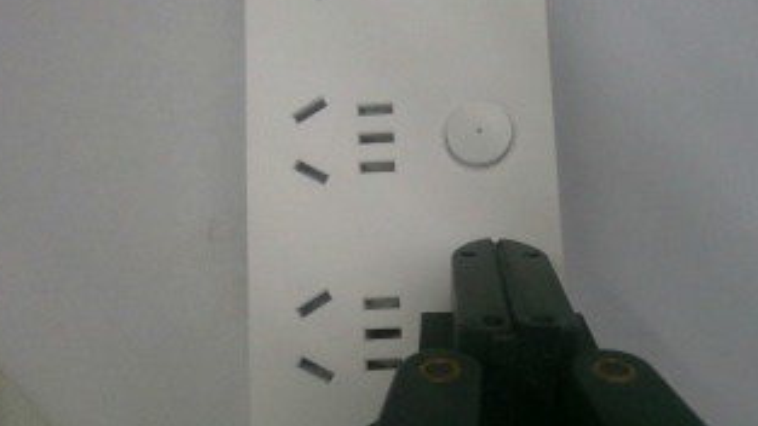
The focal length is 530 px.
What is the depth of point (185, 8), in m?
0.15
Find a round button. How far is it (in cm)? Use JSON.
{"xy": [478, 124], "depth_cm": 11.3}
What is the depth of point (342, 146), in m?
0.11
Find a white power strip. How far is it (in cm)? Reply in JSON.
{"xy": [400, 146], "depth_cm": 11.4}
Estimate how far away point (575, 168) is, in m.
0.14
